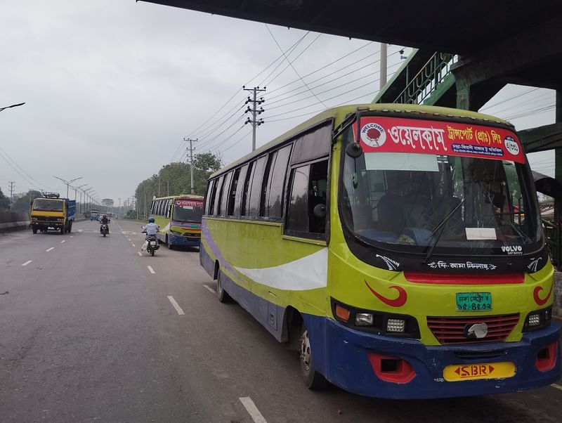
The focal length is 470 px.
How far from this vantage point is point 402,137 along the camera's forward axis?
4.29 m

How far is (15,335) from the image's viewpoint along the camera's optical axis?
263 inches

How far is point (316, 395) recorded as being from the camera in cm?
469

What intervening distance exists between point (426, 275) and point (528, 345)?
1097 mm

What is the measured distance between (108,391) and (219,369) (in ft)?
4.10

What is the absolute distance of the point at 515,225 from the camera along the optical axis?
4.32 metres

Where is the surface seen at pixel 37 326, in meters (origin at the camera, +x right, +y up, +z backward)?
(-3.75, -1.77, -7.25)

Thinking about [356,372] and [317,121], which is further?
[317,121]

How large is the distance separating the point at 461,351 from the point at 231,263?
5357mm

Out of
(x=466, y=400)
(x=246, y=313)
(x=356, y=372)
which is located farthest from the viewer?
(x=246, y=313)

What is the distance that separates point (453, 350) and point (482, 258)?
2.64ft

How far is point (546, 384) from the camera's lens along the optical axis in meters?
4.09

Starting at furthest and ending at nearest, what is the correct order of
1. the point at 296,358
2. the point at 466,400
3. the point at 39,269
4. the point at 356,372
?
the point at 39,269
the point at 296,358
the point at 466,400
the point at 356,372

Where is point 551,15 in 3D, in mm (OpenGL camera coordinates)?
(5411, 3923, -9406)

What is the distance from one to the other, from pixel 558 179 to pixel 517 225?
8.06 meters

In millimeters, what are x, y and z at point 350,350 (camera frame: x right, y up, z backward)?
(567, -1125, -3818)

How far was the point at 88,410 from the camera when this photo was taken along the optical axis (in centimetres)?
424

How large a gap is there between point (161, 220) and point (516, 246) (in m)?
25.1

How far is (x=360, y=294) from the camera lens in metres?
3.81

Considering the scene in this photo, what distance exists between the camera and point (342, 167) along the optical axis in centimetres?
425

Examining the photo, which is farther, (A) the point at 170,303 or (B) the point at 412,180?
(A) the point at 170,303

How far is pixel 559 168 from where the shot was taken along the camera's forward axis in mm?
11156

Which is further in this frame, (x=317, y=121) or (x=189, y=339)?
(x=189, y=339)
